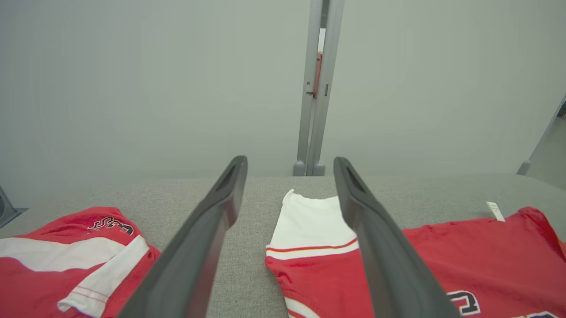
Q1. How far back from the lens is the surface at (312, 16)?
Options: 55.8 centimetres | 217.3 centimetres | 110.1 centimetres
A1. 55.8 centimetres

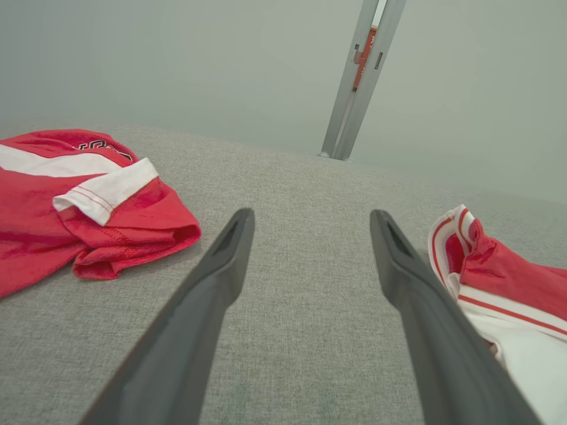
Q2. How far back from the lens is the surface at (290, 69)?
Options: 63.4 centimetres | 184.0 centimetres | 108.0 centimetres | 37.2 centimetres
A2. 63.4 centimetres

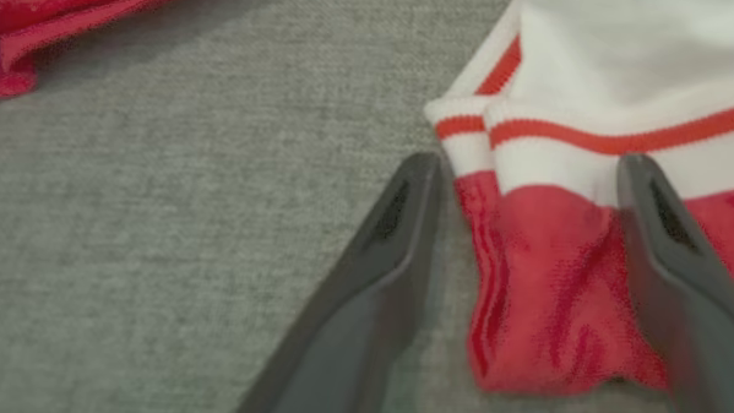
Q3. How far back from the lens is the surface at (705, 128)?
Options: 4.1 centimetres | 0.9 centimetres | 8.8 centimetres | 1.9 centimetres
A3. 8.8 centimetres

